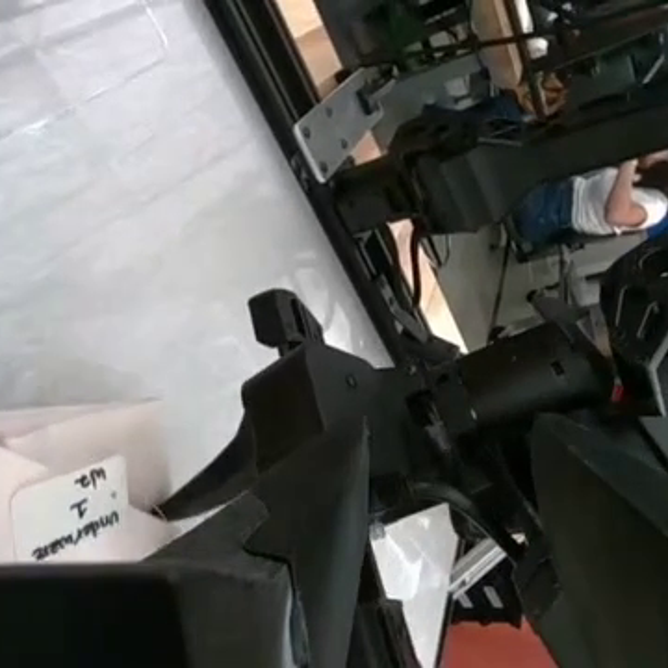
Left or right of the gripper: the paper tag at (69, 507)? From what I can see, left.
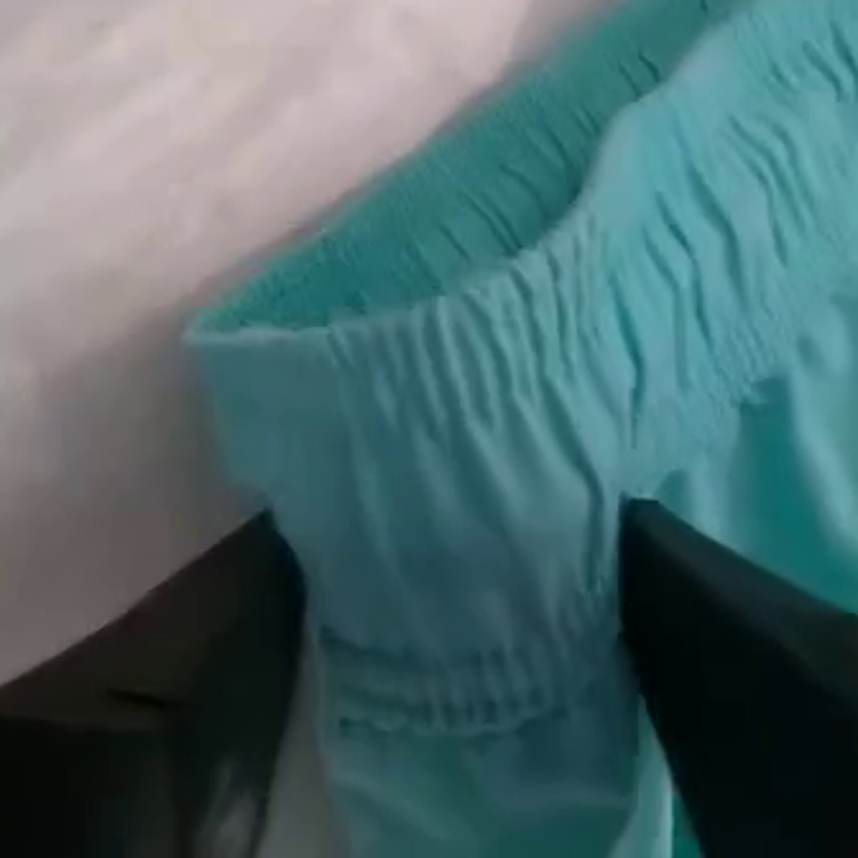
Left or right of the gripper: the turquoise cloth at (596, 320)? From what I can see, right.
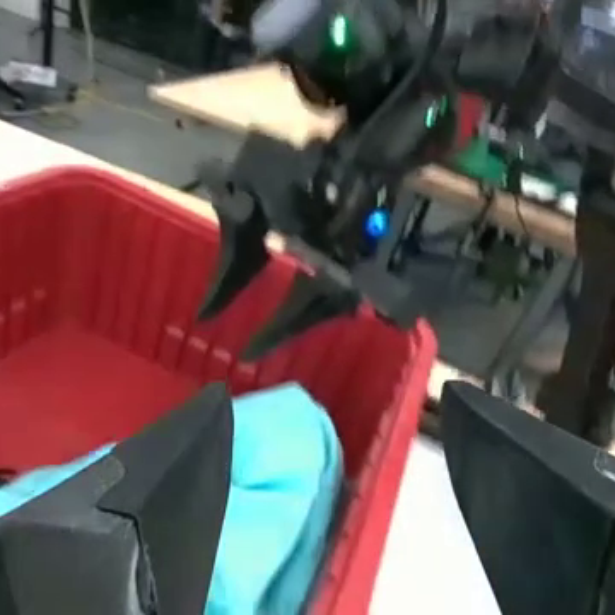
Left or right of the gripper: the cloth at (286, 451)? From what I can see, left.
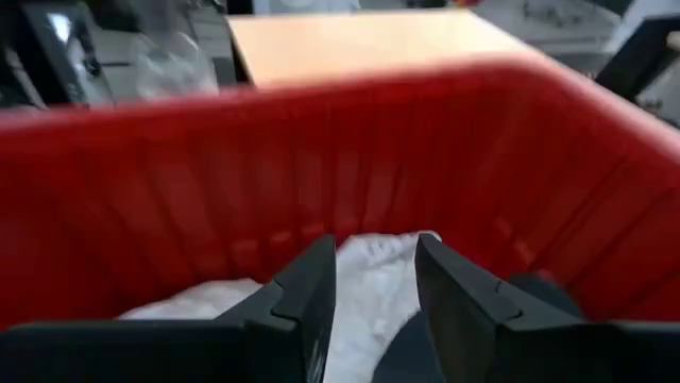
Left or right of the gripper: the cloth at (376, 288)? From what I can see, right.
